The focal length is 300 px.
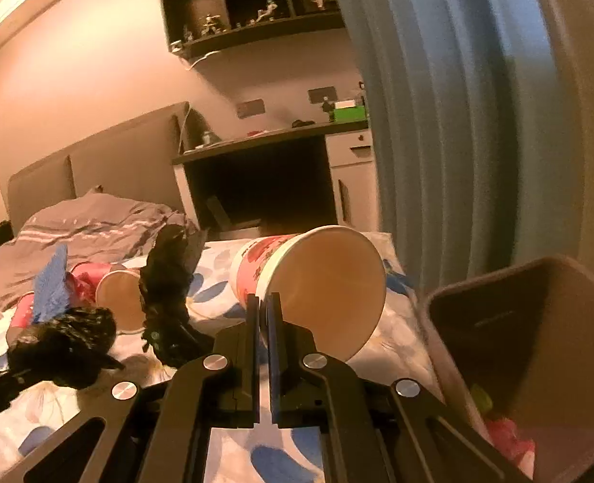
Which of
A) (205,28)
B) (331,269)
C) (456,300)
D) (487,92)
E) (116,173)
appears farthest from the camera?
(116,173)

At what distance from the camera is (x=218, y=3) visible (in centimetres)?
133.2

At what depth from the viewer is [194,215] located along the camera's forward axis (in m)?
1.385

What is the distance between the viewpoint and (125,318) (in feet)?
0.916

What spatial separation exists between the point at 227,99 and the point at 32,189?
168.3 cm

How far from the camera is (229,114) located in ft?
5.637

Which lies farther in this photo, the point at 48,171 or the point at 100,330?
the point at 48,171

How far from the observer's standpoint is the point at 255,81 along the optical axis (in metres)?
1.643

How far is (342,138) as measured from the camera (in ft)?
4.107

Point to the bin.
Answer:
(552, 350)

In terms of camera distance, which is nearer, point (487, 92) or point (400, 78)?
point (487, 92)

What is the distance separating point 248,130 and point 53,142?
5.287ft

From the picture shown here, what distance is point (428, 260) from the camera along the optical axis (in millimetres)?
861

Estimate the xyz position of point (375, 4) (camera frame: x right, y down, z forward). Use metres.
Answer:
(0.283, -0.752, 0.701)

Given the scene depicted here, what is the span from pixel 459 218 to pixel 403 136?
1.188 ft

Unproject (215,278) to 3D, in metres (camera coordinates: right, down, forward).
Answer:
(-0.107, 0.050, 0.381)

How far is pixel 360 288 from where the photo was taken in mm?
156

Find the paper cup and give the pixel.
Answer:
(311, 282)

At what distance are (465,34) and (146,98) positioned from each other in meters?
1.882
